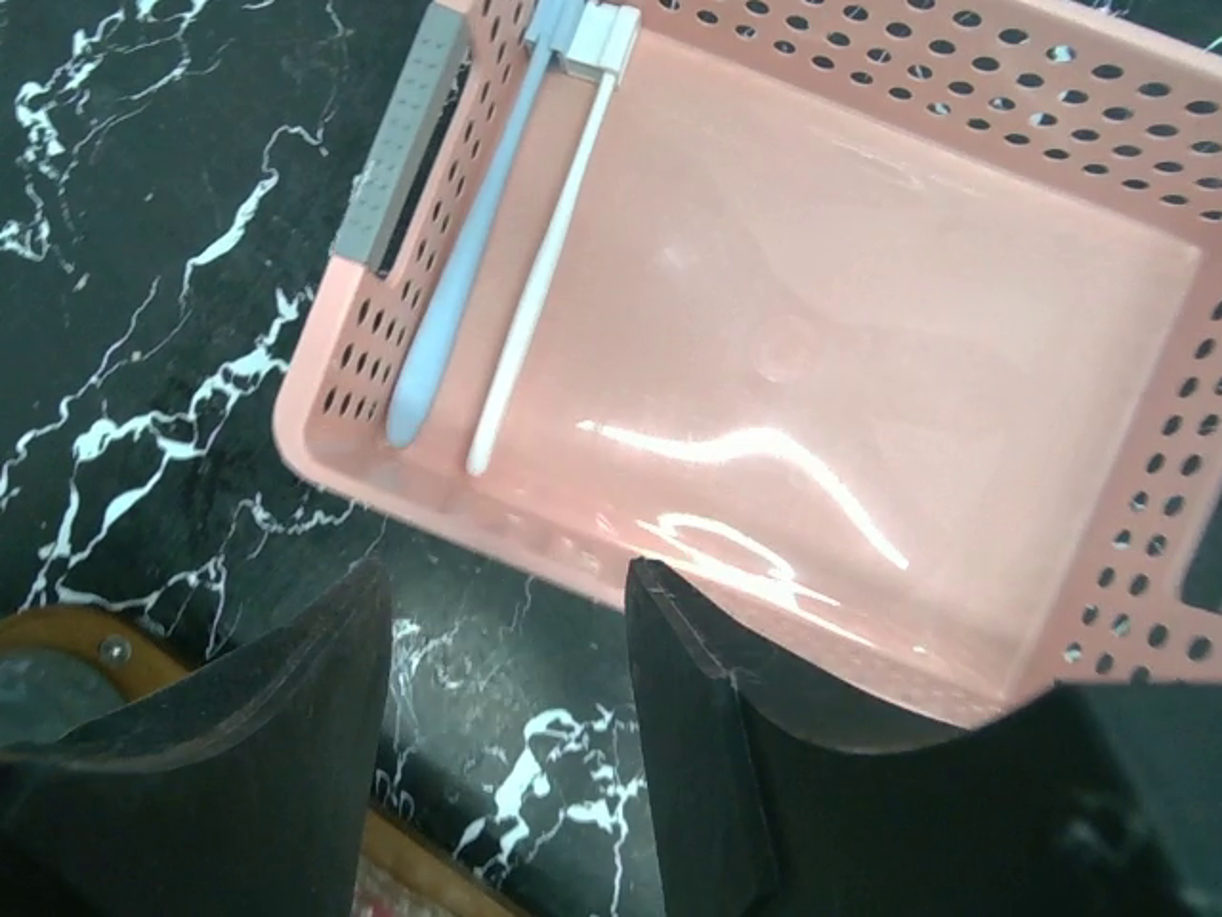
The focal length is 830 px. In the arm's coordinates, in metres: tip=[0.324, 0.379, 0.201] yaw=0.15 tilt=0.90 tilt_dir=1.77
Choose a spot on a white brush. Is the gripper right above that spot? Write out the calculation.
White brush: at (541, 247)
Going straight down, the gripper lands at: (509, 535)
Offset right in the image ~ 0.009 m
Offset up in the image ~ 0.106 m
Image right, in the arm's axes = (cos(yaw), sin(yaw)) = (cos(0.15), sin(0.15)) = (0.989, 0.149)
Image up, in the arm's axes = (-sin(yaw), cos(yaw)) = (-0.149, 0.989)
Move = offset right * image right + offset up * image up = 0.009 * (0.989, 0.149) + 0.106 * (-0.149, 0.989) = (-0.007, 0.106) m
Target = tip + move = (0.324, 0.379) + (-0.007, 0.106) = (0.317, 0.485) m
Length of the move = sqrt((-0.007)**2 + 0.106**2) = 0.106 m
Lined up (within 0.02 m)? 0.106 >= 0.02, so no
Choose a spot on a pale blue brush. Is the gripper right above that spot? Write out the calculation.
Pale blue brush: at (466, 266)
Going straight down, the gripper lands at: (509, 535)
Offset right in the image ~ -0.020 m
Offset up in the image ~ 0.097 m
Image right, in the arm's axes = (cos(yaw), sin(yaw)) = (cos(0.15), sin(0.15)) = (0.989, 0.149)
Image up, in the arm's axes = (-sin(yaw), cos(yaw)) = (-0.149, 0.989)
Move = offset right * image right + offset up * image up = -0.020 * (0.989, 0.149) + 0.097 * (-0.149, 0.989) = (-0.034, 0.093) m
Target = tip + move = (0.324, 0.379) + (-0.034, 0.093) = (0.290, 0.472) m
Length of the move = sqrt((-0.034)**2 + 0.093**2) = 0.099 m
Lined up (within 0.02 m)? 0.099 >= 0.02, so no
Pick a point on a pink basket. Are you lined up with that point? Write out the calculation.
Pink basket: at (1163, 381)
Going straight down, the gripper lands at: (509, 535)
Offset right in the image ~ 0.239 m
Offset up in the image ~ 0.052 m
Image right, in the arm's axes = (cos(yaw), sin(yaw)) = (cos(0.15), sin(0.15)) = (0.989, 0.149)
Image up, in the arm's axes = (-sin(yaw), cos(yaw)) = (-0.149, 0.989)
Move = offset right * image right + offset up * image up = 0.239 * (0.989, 0.149) + 0.052 * (-0.149, 0.989) = (0.229, 0.087) m
Target = tip + move = (0.324, 0.379) + (0.229, 0.087) = (0.553, 0.466) m
Length of the move = sqrt(0.229**2 + 0.087**2) = 0.245 m
Lined up (within 0.02 m)? 0.245 >= 0.02, so no
